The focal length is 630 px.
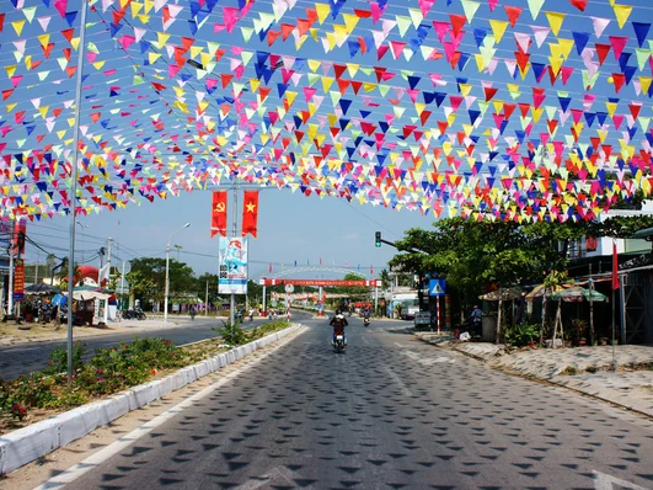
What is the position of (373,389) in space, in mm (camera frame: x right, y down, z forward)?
(920, 2841, 12320)

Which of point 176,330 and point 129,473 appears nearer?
point 129,473

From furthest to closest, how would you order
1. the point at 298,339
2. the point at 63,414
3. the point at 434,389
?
1. the point at 298,339
2. the point at 434,389
3. the point at 63,414

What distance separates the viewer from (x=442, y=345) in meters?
29.5

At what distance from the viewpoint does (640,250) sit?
30.2 meters

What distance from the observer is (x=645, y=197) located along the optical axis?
21.1 meters

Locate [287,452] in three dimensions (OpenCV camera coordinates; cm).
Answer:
(-42, 219, 664)

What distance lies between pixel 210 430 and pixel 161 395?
11.1 ft

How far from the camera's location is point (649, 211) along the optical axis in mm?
33223

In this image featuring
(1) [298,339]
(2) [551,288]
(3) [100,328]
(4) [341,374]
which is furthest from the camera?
(3) [100,328]

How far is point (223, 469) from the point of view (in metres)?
5.87

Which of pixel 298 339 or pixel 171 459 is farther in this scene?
pixel 298 339

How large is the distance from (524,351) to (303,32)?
17045 mm

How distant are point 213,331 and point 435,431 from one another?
31.7 metres

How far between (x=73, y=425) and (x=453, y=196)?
11.9 m

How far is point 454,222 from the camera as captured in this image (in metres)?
27.3

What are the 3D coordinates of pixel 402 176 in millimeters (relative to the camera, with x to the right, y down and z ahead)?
(1815, -1623, 14898)

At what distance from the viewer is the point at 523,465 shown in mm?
6237

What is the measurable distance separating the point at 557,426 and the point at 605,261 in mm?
23272

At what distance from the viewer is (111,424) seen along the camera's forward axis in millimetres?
8119

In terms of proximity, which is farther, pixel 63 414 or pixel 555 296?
pixel 555 296

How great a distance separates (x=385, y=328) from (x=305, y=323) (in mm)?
13775

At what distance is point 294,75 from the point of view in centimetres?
913
